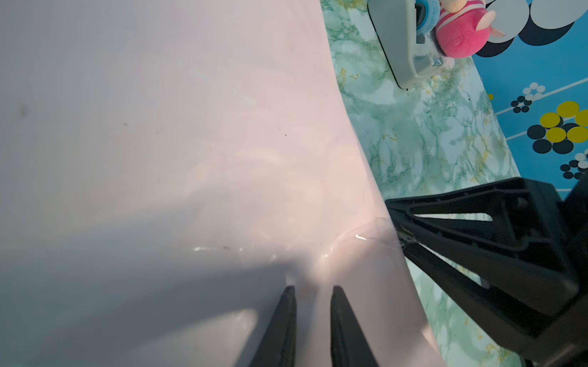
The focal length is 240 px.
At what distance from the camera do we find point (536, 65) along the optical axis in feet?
1.31

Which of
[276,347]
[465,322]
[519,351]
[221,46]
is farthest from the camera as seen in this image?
[465,322]

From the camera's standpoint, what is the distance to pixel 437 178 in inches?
11.56

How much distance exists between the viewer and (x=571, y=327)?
0.313ft

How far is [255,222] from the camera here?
9.5 cm

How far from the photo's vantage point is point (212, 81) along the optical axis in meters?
0.09

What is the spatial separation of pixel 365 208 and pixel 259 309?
6.2 cm

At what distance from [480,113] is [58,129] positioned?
1.723ft

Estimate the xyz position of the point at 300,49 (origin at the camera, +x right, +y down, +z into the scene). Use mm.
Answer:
(3, -56, 103)

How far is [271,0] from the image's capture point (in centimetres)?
9.6

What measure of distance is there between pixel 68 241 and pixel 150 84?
5.0 centimetres

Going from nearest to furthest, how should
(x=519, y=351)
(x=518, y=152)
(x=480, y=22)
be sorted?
(x=519, y=351) → (x=480, y=22) → (x=518, y=152)

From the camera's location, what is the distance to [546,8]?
1.196ft

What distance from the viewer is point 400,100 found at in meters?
0.28

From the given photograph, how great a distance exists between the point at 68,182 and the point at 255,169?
5.3 centimetres

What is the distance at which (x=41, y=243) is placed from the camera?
0.231 feet

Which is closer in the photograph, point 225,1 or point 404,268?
point 225,1

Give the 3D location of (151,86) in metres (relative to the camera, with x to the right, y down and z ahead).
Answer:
(-0.049, -0.032, 0.085)

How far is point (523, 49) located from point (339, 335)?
23.91 inches

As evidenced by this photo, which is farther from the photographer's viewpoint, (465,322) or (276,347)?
(465,322)

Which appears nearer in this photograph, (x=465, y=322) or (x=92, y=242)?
(x=92, y=242)

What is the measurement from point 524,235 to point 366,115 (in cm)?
16.7

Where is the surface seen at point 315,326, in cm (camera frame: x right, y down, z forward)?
(0.9, 5.4, 10.2)
